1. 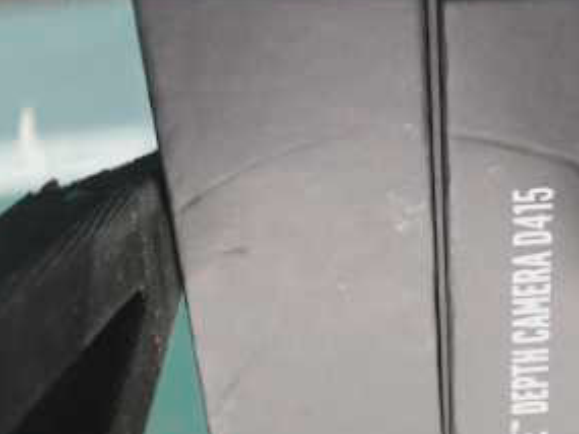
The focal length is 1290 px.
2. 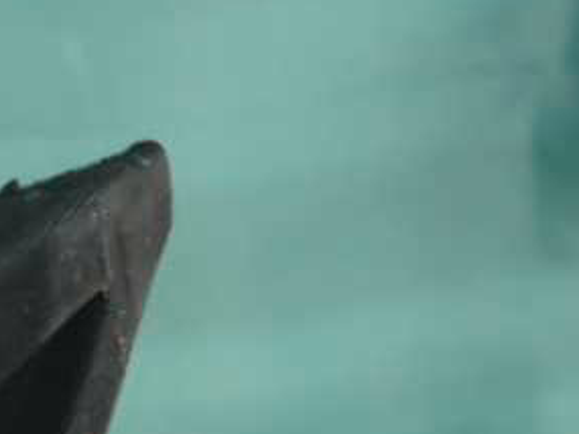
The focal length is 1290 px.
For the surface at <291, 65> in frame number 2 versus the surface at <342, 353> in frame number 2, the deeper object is the surface at <342, 353> in frame number 2.
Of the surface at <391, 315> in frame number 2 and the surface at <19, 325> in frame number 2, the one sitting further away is the surface at <391, 315> in frame number 2.
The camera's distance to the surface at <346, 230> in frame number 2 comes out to 42.3 cm.
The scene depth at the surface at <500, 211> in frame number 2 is 42.6 cm.
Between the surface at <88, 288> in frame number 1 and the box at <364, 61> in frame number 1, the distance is 3.9 cm.
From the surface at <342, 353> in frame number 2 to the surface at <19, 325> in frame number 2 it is 33.9 cm.
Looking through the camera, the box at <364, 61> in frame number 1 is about 14.3 cm away.
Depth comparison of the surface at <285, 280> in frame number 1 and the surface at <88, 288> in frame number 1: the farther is the surface at <285, 280> in frame number 1.
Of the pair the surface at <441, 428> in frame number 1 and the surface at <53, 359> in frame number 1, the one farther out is the surface at <441, 428> in frame number 1.
